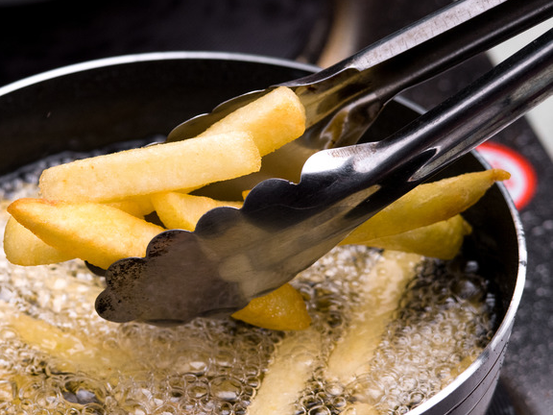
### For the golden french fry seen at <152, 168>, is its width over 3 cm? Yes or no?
No

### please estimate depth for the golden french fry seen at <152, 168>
About 34.5 cm from the camera.

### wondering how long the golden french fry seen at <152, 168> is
Roughly 6.3 cm.

